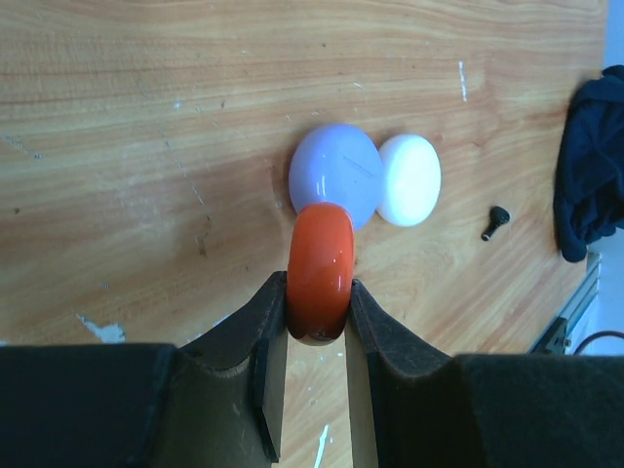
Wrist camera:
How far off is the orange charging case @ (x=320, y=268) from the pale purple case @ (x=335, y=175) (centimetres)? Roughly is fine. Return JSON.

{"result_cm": 6}

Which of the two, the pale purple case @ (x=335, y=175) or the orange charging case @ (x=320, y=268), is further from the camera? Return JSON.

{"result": "pale purple case"}

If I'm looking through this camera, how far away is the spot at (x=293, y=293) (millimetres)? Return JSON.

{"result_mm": 113}

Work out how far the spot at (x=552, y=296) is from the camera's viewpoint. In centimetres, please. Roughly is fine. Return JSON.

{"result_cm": 47}

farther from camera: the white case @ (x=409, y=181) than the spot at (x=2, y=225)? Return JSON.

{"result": true}

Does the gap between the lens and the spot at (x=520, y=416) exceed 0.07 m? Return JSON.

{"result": false}

